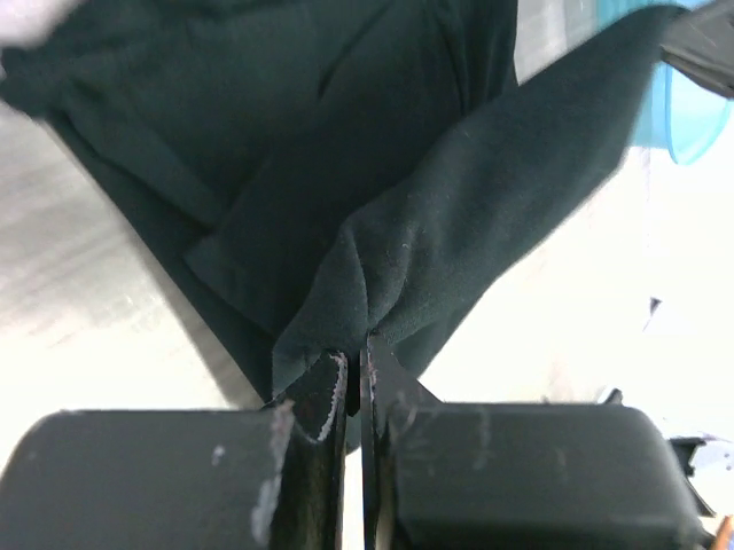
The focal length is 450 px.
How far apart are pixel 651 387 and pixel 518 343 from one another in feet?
1.697

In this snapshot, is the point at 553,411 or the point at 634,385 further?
the point at 634,385

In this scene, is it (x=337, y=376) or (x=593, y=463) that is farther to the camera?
(x=337, y=376)

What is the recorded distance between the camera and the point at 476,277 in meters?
0.199

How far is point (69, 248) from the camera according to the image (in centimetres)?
18.7

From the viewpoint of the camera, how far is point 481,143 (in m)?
0.202

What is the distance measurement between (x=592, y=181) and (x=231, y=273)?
7.44 inches

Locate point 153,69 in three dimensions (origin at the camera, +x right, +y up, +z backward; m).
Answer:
(-0.093, 0.090, -0.194)

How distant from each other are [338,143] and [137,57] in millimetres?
113

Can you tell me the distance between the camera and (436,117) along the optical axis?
12.36 inches

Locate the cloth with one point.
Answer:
[390,206]

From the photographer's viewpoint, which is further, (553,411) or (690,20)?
(690,20)

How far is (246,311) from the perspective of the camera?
240 mm

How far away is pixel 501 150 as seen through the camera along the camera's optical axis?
0.666 ft

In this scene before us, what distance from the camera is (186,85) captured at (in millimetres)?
203

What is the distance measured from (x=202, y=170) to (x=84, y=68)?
60mm

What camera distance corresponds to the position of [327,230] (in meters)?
0.261

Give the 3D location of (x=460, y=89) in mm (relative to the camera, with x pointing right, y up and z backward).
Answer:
(67, 136, -325)
